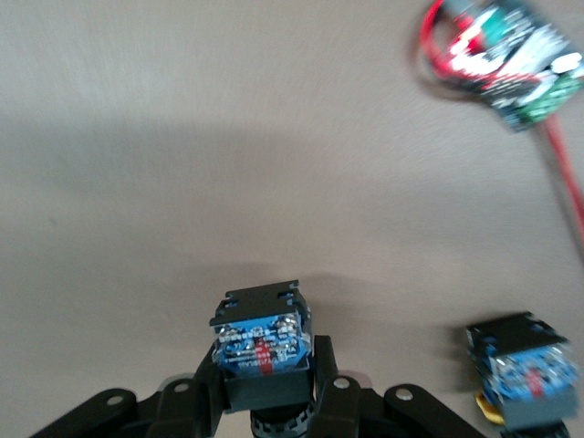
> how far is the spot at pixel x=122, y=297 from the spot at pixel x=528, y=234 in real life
approximately 8.1 inches
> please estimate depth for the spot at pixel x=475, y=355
approximately 6.8 inches
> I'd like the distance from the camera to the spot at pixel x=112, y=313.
approximately 7.3 inches
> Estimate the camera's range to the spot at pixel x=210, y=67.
approximately 6.1 inches
